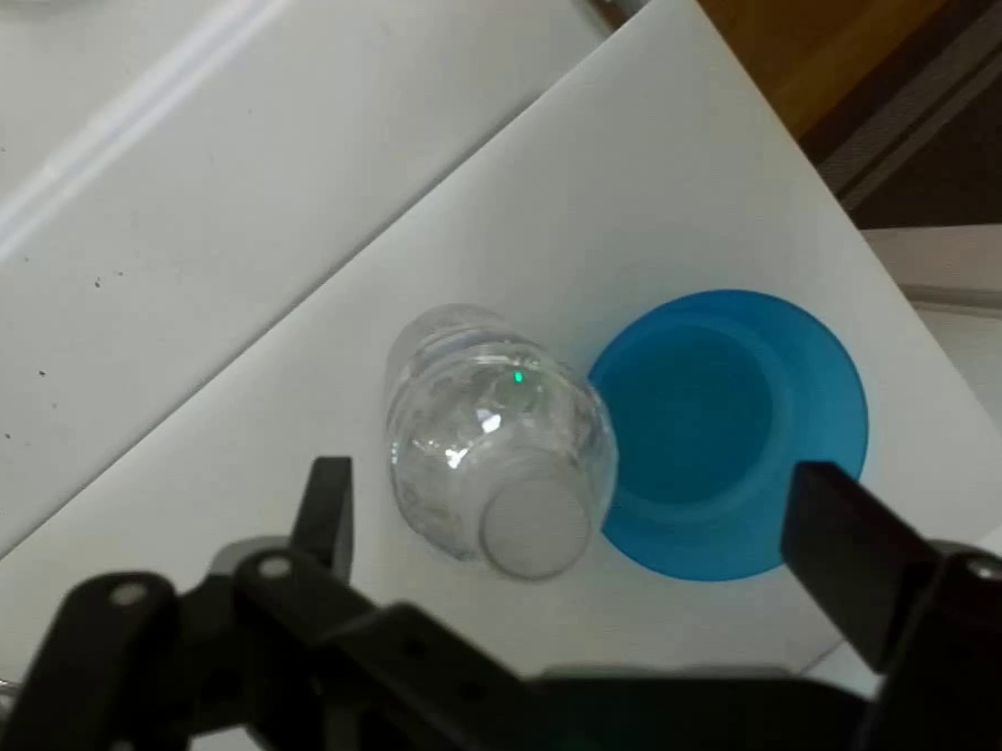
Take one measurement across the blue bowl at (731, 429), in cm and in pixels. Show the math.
Actual span ≈ 12.2 cm
Opposite edges: (719, 291), (745, 577)
Span in the image = √((745 - 719)² + (577 - 291)²) = 287 px
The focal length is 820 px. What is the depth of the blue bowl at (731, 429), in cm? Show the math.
Depth = focal length × actual span / span in the image = 820 × 12.2 / 287 = 34.9 cm
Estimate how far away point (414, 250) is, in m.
0.358
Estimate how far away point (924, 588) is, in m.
0.113
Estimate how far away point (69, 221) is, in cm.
35.6
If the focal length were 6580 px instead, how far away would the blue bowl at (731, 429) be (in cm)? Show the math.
Depth = focal length × actual span / span in the image = 6580 × 12.2 / 287 = 279.7 cm
